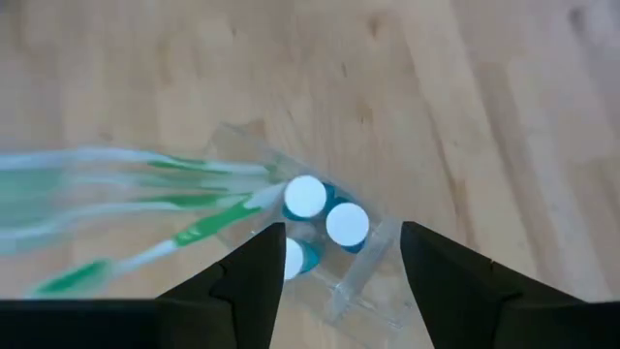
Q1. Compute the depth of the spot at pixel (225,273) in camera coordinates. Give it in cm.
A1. Around 6.8 centimeters.

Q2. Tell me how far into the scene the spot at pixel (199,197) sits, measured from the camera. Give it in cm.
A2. Around 28.2 centimeters.

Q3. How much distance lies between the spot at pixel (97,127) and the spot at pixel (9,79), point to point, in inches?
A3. Around 4.5 inches.

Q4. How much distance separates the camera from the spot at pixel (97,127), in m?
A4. Around 0.301 meters.

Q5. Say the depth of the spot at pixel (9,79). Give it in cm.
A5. Around 31.6 centimeters.

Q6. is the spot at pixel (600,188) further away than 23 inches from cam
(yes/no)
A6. No.

